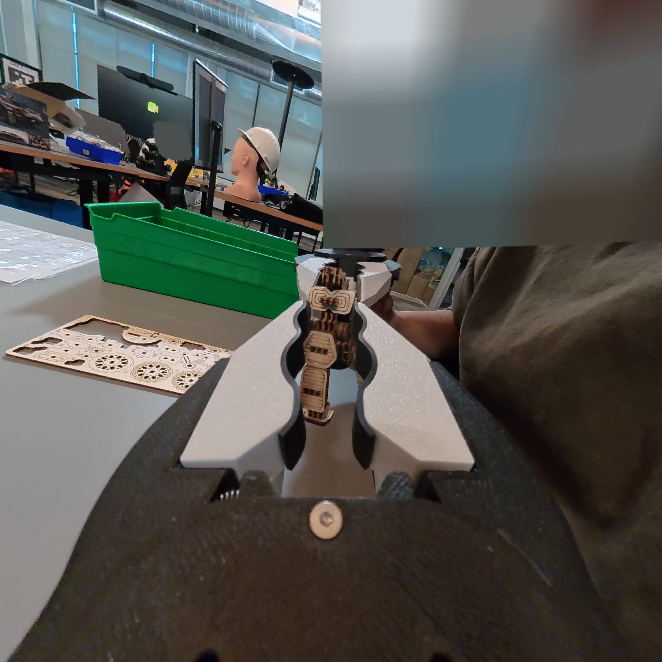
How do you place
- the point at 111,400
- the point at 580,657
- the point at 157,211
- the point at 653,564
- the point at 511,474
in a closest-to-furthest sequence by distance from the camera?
1. the point at 580,657
2. the point at 511,474
3. the point at 653,564
4. the point at 111,400
5. the point at 157,211

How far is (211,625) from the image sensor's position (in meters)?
0.04

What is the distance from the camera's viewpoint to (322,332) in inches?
5.62

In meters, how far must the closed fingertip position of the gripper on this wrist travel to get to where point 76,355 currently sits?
0.26

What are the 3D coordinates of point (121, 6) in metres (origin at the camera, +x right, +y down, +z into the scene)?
(-3.555, -5.516, 4.714)

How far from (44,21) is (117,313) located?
27.840 feet

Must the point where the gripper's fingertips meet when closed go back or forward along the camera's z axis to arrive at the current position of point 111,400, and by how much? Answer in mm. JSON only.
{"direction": "forward", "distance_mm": 74}

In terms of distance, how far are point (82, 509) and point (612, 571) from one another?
27.3cm

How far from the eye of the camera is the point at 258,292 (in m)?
0.43

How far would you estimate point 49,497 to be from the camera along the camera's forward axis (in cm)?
15.7

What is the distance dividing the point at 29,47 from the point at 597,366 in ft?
27.71

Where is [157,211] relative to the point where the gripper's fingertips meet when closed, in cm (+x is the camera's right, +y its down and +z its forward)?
(-33.3, -21.6, 38.1)

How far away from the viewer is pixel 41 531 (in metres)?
0.14

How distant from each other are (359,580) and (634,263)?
206mm

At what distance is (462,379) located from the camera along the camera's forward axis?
0.30 metres

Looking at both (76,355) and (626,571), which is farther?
(76,355)

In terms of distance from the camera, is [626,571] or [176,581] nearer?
[176,581]

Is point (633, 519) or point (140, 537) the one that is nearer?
point (140, 537)

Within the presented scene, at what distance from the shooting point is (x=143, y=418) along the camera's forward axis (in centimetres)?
22.1

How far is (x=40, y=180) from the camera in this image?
13.728 ft

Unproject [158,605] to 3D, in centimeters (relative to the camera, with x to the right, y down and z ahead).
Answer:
(-2.5, 4.0, 4.1)

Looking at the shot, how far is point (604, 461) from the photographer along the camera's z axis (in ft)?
0.47

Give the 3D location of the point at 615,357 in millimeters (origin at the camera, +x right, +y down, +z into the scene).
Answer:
(147, 14, 144)

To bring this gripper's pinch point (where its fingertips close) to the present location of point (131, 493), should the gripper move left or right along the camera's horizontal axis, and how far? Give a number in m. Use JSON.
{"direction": "left", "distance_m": 0.041}

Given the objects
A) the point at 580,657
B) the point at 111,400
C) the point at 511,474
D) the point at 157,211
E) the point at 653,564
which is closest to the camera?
the point at 580,657

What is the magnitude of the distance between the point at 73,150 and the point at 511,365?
129.89 inches

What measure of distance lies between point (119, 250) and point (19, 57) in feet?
25.86
